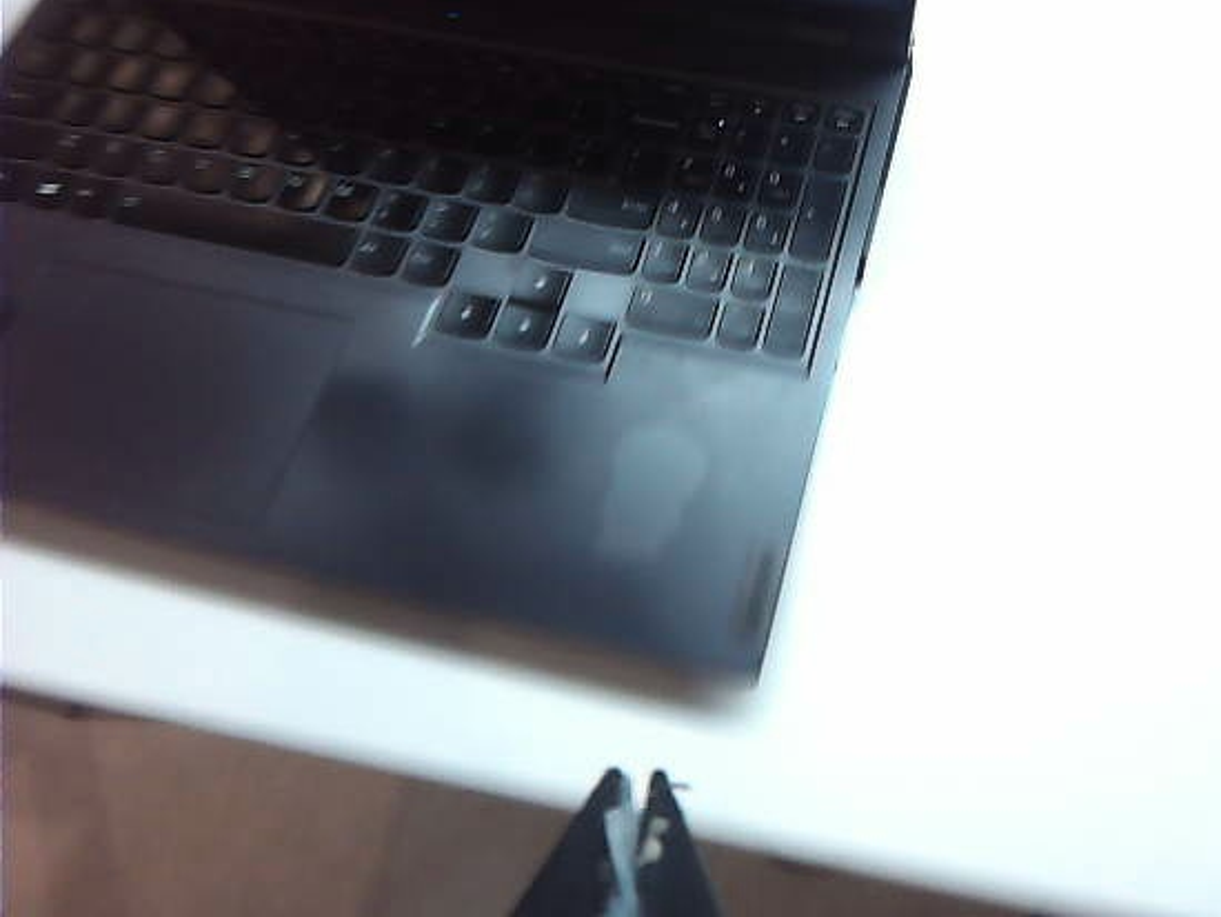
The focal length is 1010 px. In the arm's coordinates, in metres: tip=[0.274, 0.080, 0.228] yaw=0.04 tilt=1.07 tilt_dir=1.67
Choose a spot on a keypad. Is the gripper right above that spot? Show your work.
Keypad: at (664, 249)
Going straight down, the gripper lands at: (777, 891)
Gap right in the image ≈ -0.035 m
Gap up in the image ≈ 0.194 m
Image right, in the arm's axes = (cos(yaw), sin(yaw)) = (cos(0.04), sin(0.04)) = (0.999, 0.040)
Image up, in the arm's axes = (-sin(yaw), cos(yaw)) = (-0.040, 0.999)
Move = gap right * image right + gap up * image up = -0.035 * (0.999, 0.040) + 0.194 * (-0.040, 0.999) = (-0.043, 0.192) m
Goal = tip + move = (0.274, 0.080) + (-0.043, 0.192) = (0.231, 0.272) m
Distance to move = sqrt((-0.043)^2 + 0.192^2) = 0.197 m
Lined up (within 0.02 m)? 0.197 >= 0.02, so no
